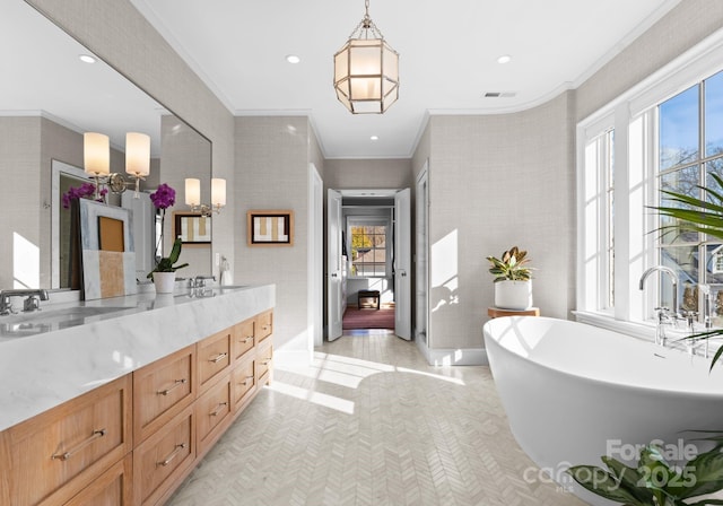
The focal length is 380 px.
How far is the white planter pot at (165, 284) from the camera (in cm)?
244.1
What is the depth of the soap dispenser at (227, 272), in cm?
363.6
